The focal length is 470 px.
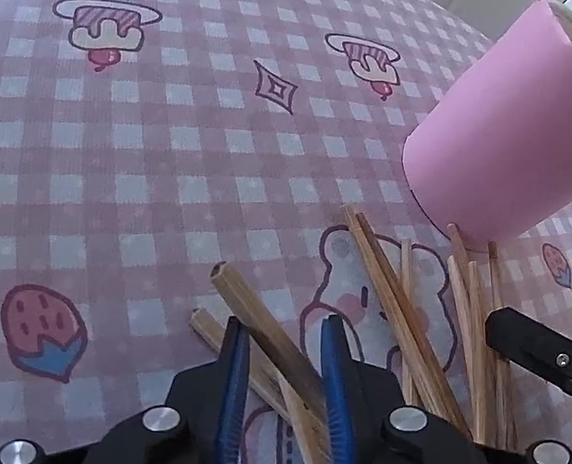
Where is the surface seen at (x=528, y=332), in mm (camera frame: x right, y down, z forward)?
(98, 42, 171)

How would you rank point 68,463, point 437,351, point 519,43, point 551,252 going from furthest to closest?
point 551,252 → point 437,351 → point 519,43 → point 68,463

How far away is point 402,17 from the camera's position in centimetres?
31.5

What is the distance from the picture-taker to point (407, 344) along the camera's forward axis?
0.174m

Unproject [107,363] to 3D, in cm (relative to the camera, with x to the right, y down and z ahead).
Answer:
(-5.5, 4.1, 13.4)

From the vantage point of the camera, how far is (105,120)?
0.173 metres

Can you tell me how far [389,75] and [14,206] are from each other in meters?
0.218

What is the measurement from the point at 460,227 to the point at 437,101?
0.331 feet

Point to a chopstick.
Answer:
(260, 323)

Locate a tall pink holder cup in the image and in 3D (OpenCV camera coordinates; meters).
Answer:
(519, 140), at (0.095, -0.037, 0.174)

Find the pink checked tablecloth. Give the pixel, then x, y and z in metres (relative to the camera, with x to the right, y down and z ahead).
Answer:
[99, 170], at (-0.068, -0.022, 0.162)

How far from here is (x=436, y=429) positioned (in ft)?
0.252

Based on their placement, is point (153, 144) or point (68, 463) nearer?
point (68, 463)

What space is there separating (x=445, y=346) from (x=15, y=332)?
6.56 inches

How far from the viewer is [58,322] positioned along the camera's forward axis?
0.435ft

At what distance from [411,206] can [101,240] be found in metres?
0.143

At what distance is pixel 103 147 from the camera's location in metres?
0.167

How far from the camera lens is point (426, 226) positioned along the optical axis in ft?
0.726

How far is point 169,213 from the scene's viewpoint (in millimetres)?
167

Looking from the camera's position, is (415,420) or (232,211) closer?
(415,420)
